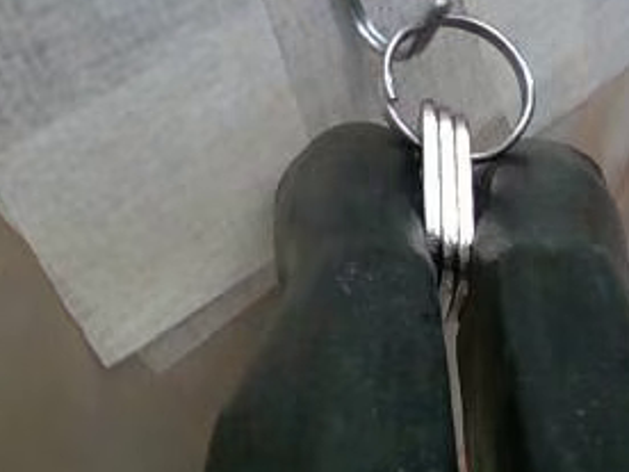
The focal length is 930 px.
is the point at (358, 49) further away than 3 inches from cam yes
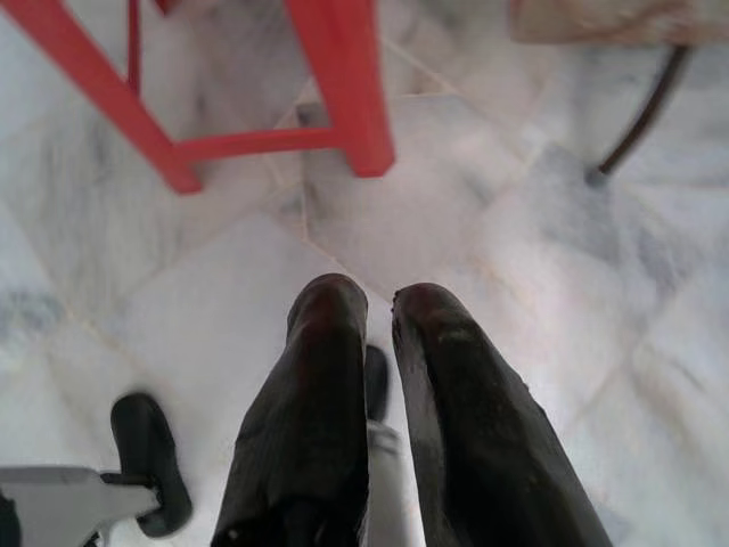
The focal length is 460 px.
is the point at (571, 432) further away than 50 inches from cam no
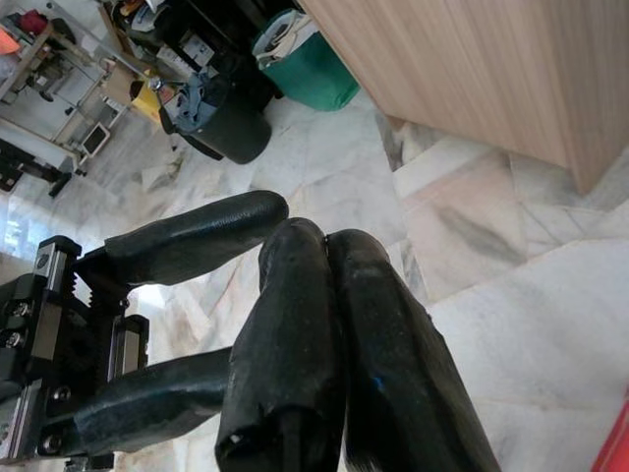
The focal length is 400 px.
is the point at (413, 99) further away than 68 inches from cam no
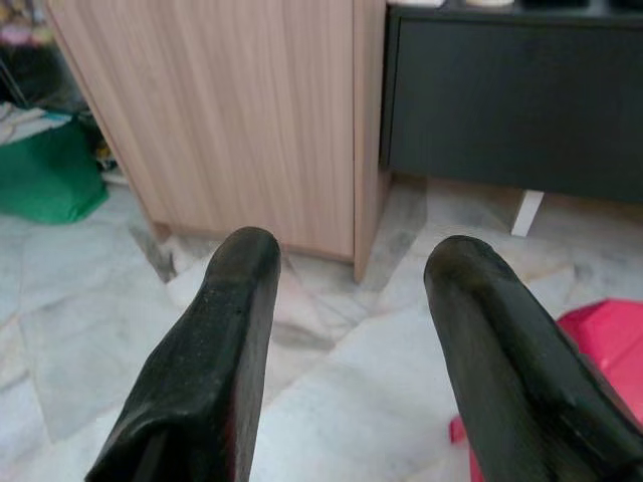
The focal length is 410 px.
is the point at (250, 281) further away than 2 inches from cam yes
